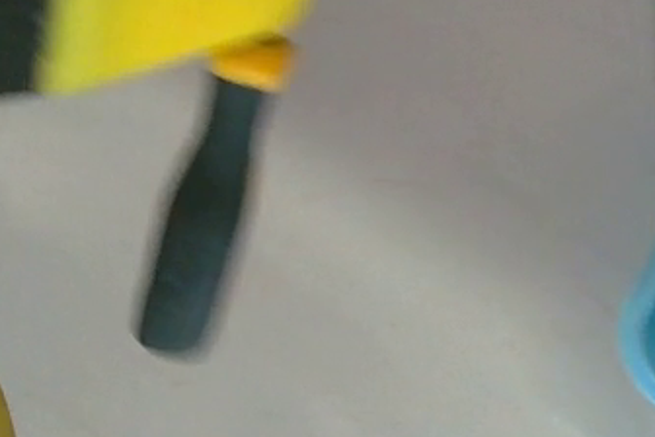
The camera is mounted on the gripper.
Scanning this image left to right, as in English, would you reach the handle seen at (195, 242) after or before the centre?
Before.

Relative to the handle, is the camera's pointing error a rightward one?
Yes.

